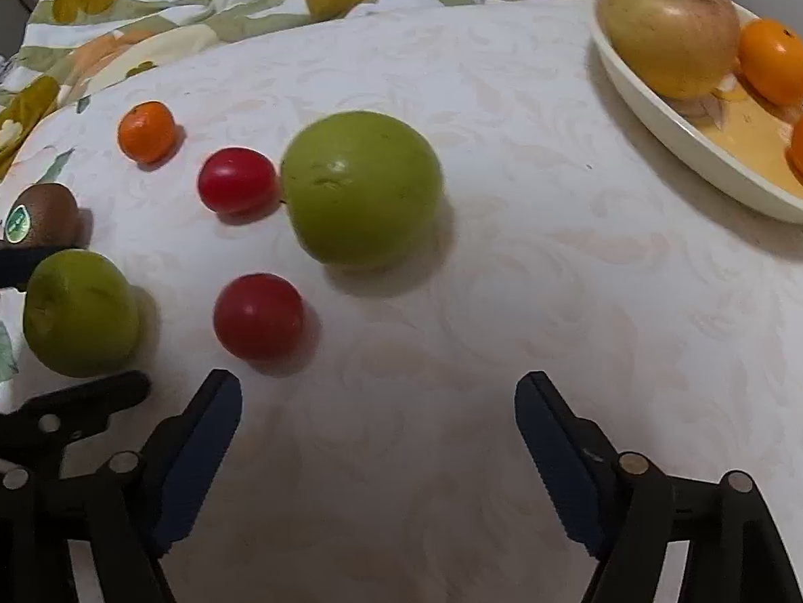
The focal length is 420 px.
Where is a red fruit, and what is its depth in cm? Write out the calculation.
Pixel: (258, 316)
Edge pixels: (258, 273), (258, 360)
Apparent size = 360 − 273 = 87 px
Actual size ≈ 2.9 cm
Distance from the camera = focal length × actual size ÷ apparent size = 420 × 2.9 ÷ 87 = 14.0 cm
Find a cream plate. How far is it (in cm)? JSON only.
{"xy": [676, 123], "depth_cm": 12.2}
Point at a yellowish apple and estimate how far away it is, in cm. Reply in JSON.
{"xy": [673, 34], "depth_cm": 12.1}
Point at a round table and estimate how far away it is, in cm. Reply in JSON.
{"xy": [510, 349], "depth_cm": 13.3}
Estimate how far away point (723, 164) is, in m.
0.114
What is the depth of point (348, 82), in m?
0.209
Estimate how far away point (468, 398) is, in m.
0.128
